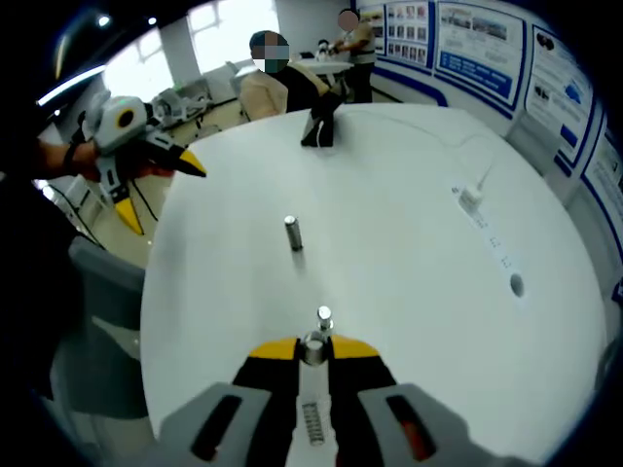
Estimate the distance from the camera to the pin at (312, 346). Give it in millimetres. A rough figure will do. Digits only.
107
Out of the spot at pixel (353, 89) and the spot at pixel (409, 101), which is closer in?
spot at pixel (353, 89)
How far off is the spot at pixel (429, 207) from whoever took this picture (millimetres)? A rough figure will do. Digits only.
296
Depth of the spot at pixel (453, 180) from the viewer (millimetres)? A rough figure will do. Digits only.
334
